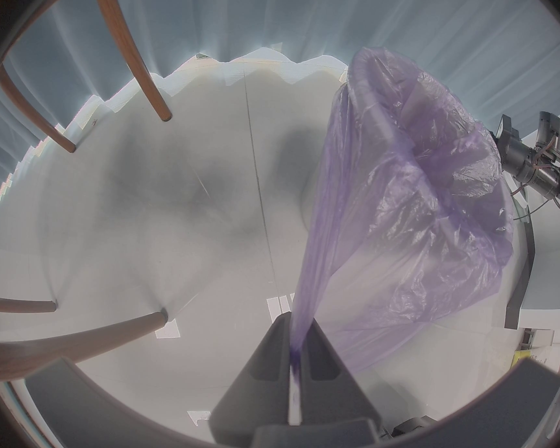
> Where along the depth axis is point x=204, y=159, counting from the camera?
30.1cm.
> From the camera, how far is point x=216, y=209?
28.6cm.
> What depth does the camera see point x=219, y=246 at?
27.4cm.
